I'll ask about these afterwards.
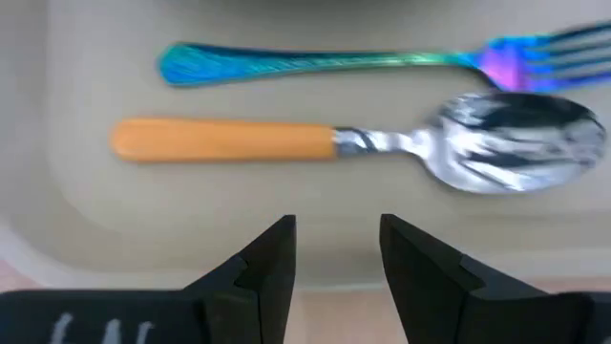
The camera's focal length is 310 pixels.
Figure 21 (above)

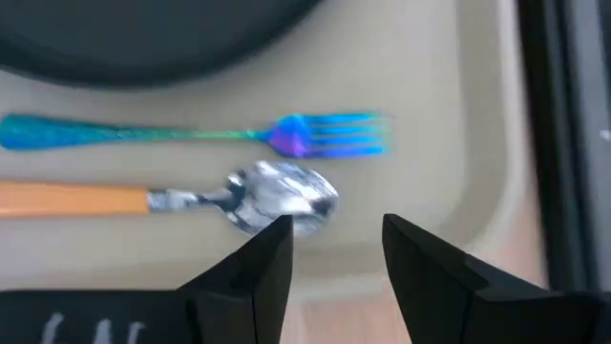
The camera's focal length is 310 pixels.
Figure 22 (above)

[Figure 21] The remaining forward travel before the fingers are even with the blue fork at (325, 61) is 5 centimeters.
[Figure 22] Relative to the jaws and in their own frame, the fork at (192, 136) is 7 centimeters to the left, 2 centimeters up and 7 centimeters forward.
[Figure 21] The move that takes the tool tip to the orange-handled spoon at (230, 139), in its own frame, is 4 centimeters to the left, 2 centimeters up and 3 centimeters forward.
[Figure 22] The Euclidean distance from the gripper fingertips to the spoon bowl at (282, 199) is 7 centimeters.
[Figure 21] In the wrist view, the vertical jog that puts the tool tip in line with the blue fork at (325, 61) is 5 centimeters up.
